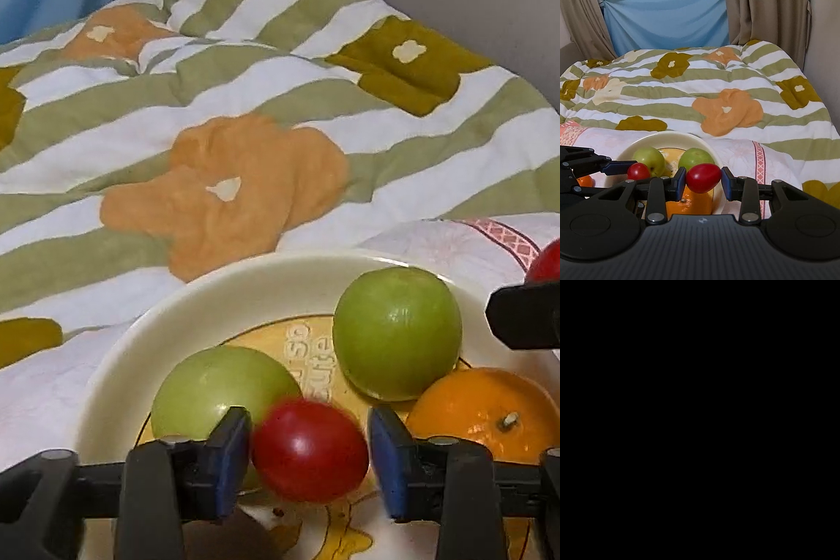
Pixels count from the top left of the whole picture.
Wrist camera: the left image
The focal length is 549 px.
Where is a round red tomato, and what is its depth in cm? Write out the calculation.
Position in the image: (309, 450)
Opposite edges: (306, 502), (313, 400)
Apparent size = sqrt((313 - 306)**2 + (502 - 400)**2) = 102 px
Physical size ~ 2.7 cm
Depth = focal length * physical size / apparent size = 549 * 2.7 / 102 = 14.5 cm
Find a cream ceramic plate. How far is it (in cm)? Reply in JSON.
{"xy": [247, 286], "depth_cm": 23.8}
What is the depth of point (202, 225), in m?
0.55
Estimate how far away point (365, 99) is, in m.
0.67
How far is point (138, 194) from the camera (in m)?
0.58
